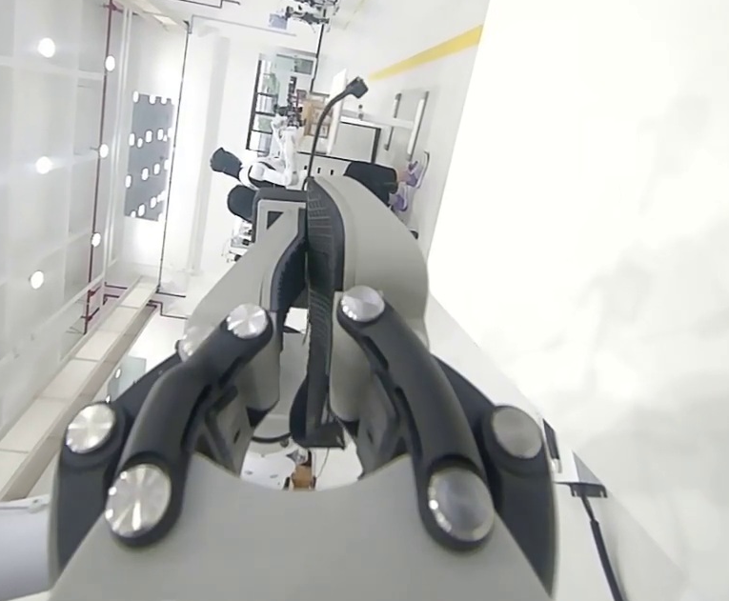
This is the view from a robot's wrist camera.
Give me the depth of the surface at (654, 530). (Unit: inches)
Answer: 13.2 in
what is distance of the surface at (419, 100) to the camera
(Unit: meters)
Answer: 2.789 m
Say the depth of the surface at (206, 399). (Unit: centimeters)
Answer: 7.6 cm
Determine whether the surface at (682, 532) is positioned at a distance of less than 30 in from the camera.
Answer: Yes
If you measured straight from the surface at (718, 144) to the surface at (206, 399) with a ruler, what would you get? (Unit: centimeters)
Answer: 34.3 cm
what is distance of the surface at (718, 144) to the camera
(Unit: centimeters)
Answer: 28.3 cm
